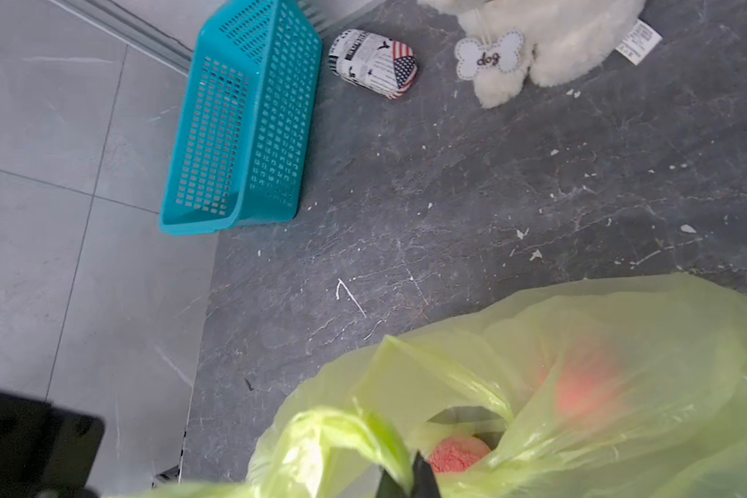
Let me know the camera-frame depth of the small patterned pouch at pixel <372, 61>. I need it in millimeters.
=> 471
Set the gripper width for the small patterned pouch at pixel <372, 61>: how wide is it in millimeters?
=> 63
